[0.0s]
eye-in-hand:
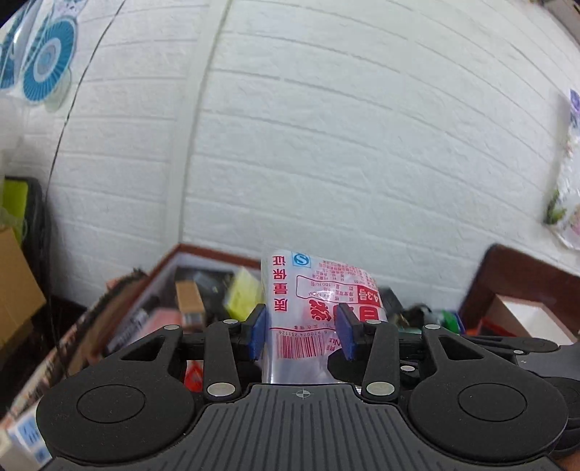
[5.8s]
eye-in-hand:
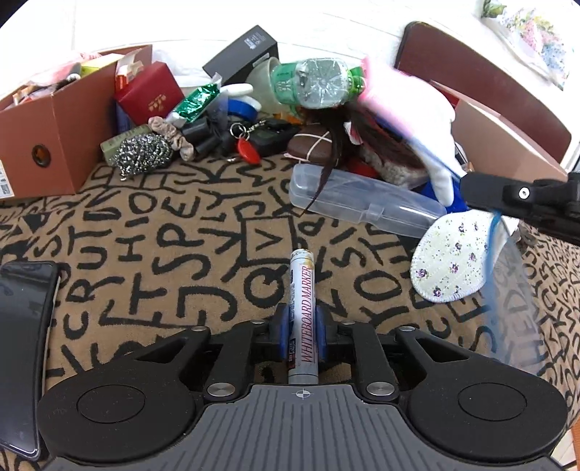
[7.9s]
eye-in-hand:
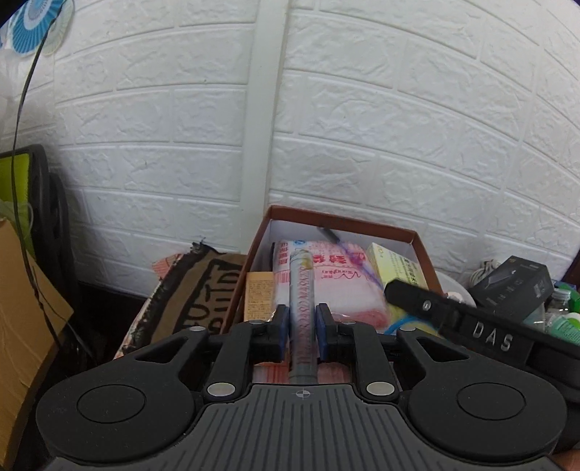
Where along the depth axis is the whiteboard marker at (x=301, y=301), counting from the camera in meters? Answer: 0.142 meters
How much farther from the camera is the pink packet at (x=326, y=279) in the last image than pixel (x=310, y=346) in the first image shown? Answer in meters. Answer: 0.071 meters
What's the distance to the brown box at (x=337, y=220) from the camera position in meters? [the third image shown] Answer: 0.313 meters
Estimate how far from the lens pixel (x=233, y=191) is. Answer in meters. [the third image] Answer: 0.341 meters
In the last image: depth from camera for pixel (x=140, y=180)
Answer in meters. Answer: 0.335 meters
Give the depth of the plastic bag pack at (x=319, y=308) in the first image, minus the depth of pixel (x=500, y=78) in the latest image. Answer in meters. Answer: -0.070 meters
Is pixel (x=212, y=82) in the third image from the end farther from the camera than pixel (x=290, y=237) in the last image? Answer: yes
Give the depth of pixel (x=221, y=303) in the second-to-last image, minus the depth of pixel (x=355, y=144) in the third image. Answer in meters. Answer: -0.133 meters
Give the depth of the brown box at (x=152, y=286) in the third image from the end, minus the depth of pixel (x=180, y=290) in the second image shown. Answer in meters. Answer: 0.185 meters
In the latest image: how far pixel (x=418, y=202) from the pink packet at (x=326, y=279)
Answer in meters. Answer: 0.204 meters
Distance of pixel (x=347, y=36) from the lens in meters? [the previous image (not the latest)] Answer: 0.393 meters
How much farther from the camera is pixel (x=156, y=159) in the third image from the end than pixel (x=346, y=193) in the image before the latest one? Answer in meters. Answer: 0.189 meters
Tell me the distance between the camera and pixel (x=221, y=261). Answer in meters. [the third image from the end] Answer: 0.456 meters
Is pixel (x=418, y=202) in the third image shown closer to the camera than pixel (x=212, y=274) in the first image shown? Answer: yes
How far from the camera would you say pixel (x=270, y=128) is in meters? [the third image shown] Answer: 0.286 meters
